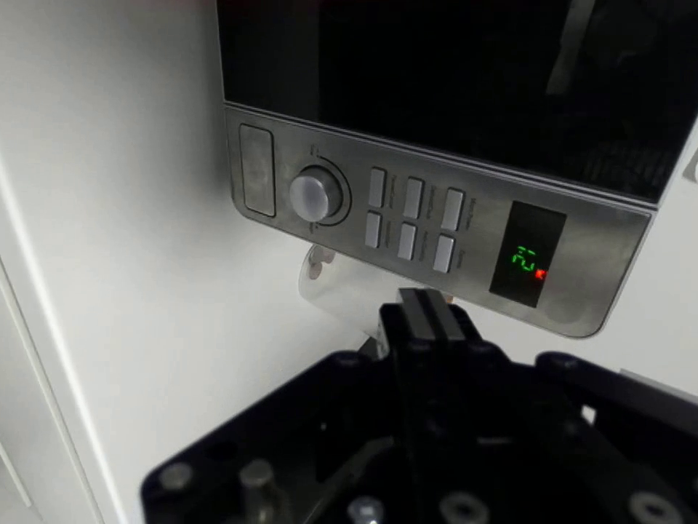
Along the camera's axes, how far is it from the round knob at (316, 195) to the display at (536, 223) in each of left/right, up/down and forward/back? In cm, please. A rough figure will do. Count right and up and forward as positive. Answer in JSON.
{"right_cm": 10, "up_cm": -2, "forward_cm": -6}
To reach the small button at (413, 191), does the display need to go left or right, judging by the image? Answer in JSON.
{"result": "left"}
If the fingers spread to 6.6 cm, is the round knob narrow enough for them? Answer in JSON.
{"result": true}
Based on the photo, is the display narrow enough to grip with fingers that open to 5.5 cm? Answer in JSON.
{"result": true}
